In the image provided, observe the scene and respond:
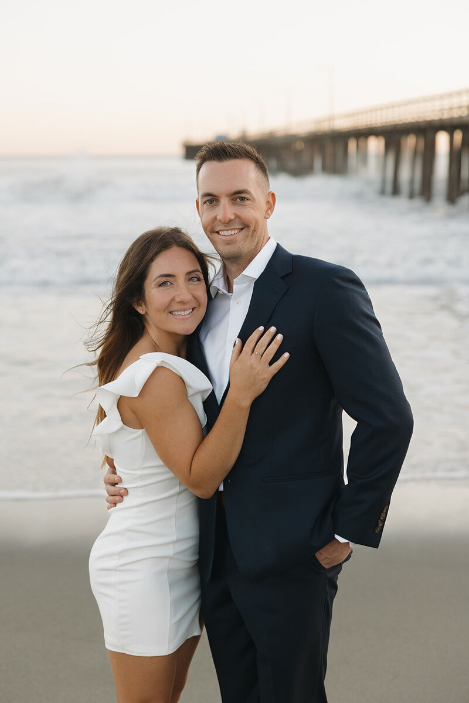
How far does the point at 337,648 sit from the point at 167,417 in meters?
1.57

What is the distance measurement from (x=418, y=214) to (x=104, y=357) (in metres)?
23.6

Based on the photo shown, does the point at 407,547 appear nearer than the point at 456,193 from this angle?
Yes

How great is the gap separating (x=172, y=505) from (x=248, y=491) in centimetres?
28

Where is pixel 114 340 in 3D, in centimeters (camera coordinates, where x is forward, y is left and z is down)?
(238, 42, -4)

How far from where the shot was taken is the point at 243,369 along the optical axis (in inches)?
77.3

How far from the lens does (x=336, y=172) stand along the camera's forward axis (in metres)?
37.0

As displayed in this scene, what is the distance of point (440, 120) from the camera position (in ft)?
83.5

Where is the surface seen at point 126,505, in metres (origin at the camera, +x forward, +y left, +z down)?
(2.19, 0.35, 0.50)

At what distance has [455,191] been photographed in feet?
79.3

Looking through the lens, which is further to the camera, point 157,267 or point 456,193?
point 456,193

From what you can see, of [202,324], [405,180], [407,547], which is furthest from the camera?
[405,180]

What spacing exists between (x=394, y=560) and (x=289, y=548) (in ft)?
5.83

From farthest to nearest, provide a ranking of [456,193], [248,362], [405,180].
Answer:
[405,180]
[456,193]
[248,362]

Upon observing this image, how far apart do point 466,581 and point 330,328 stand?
208cm

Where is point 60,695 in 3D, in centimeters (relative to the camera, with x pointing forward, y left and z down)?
(268, 69, 136)

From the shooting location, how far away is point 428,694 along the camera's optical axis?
2.67 metres

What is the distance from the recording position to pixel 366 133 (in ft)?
111

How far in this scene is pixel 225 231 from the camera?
214 cm

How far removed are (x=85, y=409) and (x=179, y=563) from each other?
13.2 feet

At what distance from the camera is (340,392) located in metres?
1.98

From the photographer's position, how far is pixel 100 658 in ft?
9.50

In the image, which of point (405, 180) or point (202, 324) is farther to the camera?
point (405, 180)
